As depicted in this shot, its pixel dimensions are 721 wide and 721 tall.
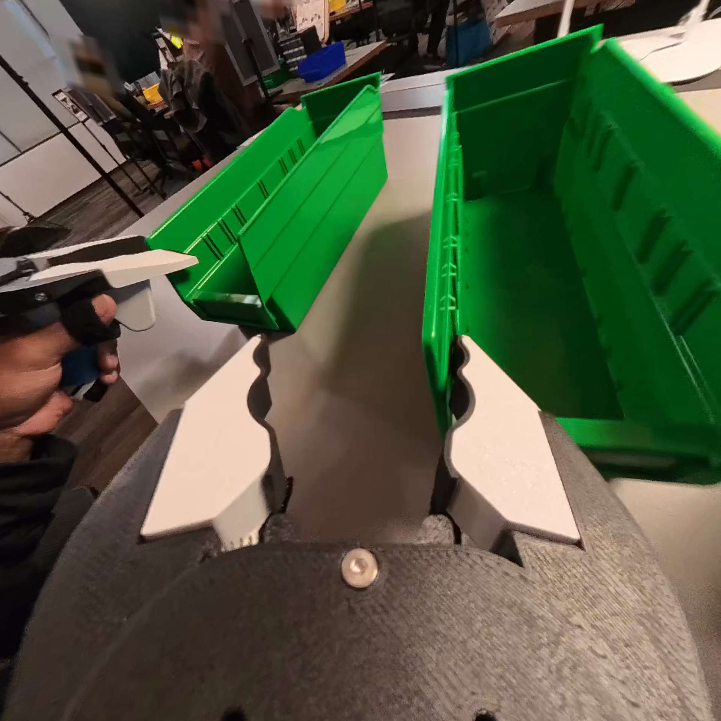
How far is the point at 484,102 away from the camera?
0.253 m

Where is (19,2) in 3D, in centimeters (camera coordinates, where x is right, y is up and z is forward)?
(-444.0, 465.5, 393.7)

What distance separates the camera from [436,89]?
53.7cm

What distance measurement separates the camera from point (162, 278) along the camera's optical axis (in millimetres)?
428

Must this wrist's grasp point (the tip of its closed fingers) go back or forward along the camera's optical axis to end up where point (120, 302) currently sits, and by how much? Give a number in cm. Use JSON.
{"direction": "forward", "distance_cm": 8.3}

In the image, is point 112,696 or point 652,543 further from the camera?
point 652,543

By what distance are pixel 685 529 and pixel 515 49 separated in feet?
14.932

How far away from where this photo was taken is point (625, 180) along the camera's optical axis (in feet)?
0.553

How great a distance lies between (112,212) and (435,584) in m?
5.409

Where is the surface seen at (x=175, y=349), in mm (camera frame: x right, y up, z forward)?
(-195, 11, 319)

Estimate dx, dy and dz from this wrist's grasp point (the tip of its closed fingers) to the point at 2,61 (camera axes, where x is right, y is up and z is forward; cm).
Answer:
(-235.6, 195.0, 183.7)

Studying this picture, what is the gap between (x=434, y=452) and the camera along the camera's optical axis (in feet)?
0.590

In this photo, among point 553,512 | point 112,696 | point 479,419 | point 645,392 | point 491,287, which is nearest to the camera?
point 112,696

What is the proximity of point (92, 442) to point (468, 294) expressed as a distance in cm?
202.3

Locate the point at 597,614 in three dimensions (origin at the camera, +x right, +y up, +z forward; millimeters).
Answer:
(39, -41, 49)

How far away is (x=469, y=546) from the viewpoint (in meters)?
0.070

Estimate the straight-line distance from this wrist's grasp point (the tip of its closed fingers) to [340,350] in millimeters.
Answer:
98

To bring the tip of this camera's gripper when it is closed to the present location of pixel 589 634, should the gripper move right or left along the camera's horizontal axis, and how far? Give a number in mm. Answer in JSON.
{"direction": "right", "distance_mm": 36}

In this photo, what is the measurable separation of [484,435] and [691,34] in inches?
24.09

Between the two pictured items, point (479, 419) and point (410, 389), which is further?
point (410, 389)

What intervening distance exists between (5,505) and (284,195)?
307 millimetres

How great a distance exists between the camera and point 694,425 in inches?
4.22

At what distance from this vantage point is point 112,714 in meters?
0.037

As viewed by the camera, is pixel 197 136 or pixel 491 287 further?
pixel 197 136

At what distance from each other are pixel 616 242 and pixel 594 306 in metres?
0.041

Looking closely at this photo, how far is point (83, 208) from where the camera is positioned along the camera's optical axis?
452.1 cm

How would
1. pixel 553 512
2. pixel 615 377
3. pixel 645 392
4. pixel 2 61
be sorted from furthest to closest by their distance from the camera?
pixel 2 61
pixel 615 377
pixel 645 392
pixel 553 512
